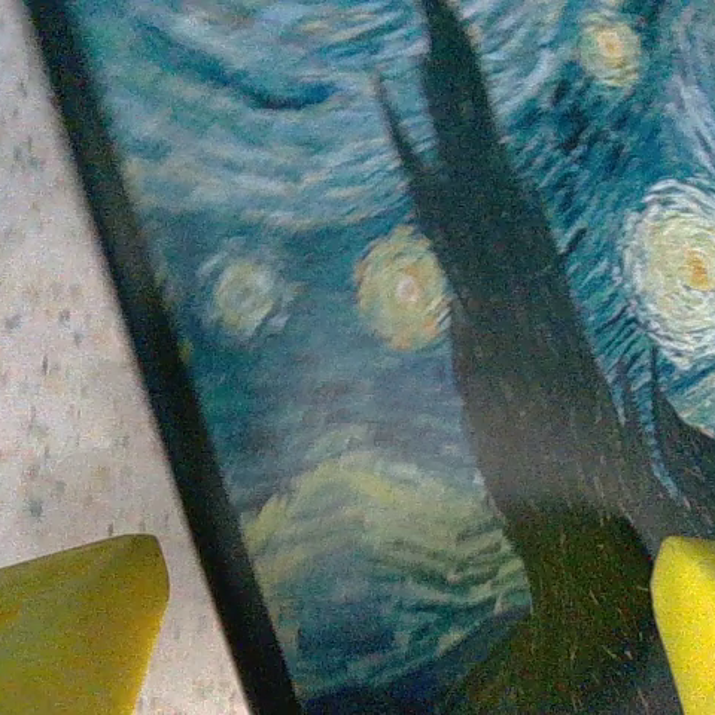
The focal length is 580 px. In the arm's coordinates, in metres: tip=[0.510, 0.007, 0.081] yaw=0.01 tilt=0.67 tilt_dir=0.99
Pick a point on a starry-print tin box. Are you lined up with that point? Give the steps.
Starry-print tin box: pixel (413, 298)
Spot straight below the gripper: (301, 497)
Error right in the image ≈ 0.034 m
Error up in the image ≈ 0.058 m
Image right, in the arm's axes = (cos(yaw), sin(yaw)) = (cos(0.01), sin(0.01)) = (1.000, 0.010)
Image up, in the arm's axes = (-sin(yaw), cos(yaw)) = (-0.010, 1.000)
Move = error right × image right + error up × image up = 0.034 × (1.000, 0.010) + 0.058 × (-0.010, 1.000) = (0.033, 0.058) m
Goal = tip + move = (0.510, 0.007) + (0.033, 0.058) = (0.543, 0.065) m
Length of the move = √(0.033² + 0.058²) = 0.067 m
Lined up (within 0.02 m)? 0.067 ≥ 0.02, so no
